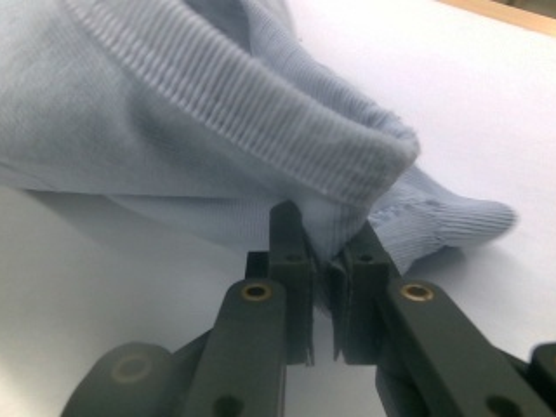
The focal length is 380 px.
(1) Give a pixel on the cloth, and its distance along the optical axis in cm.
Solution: x=127, y=112, 9.0cm
